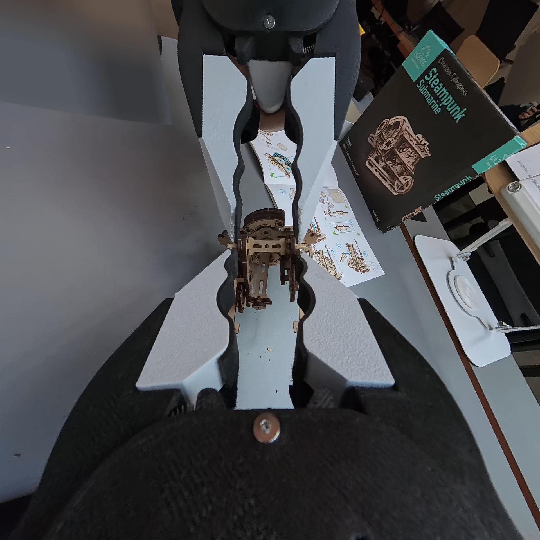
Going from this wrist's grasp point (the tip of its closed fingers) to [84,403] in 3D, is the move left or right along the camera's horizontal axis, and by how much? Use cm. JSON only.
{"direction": "left", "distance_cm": 4.6}

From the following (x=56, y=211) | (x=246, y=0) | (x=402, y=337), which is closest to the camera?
(x=402, y=337)

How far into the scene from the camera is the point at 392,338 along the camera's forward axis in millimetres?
76

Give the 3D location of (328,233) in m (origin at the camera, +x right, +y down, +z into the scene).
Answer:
(0.078, -0.049, 0.301)

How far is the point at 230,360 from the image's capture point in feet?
0.24

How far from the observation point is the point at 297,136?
0.14 metres

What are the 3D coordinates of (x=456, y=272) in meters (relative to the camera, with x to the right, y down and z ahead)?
(0.343, 0.004, 0.416)

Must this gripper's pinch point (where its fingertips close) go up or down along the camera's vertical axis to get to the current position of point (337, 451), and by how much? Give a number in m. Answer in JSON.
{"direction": "down", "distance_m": 0.050}

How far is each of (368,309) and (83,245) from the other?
0.19m

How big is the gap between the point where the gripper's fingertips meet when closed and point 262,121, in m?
0.11

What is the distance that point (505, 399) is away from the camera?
33.6 cm

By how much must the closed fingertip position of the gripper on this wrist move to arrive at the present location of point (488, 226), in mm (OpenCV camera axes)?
(1034, -191, 917)

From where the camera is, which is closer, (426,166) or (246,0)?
(246,0)

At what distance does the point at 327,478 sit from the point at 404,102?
1.404ft

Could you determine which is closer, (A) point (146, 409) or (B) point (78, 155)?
(A) point (146, 409)

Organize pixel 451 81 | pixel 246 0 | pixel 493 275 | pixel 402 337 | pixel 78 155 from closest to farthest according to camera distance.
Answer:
pixel 402 337
pixel 246 0
pixel 78 155
pixel 451 81
pixel 493 275

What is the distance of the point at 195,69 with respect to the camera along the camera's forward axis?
0.12 metres

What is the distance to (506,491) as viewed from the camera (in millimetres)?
260

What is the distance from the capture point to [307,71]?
0.12 metres

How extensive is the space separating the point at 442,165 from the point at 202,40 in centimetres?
29.9

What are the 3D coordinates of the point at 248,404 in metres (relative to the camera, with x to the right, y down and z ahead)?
(-0.016, 0.102, 0.171)

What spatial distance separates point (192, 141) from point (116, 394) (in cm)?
26.7

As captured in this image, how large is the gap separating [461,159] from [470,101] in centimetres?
6.2

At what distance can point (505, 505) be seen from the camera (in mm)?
251

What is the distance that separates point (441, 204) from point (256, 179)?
2.01 m

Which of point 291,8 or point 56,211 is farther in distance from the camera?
point 56,211

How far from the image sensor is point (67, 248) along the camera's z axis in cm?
15.8
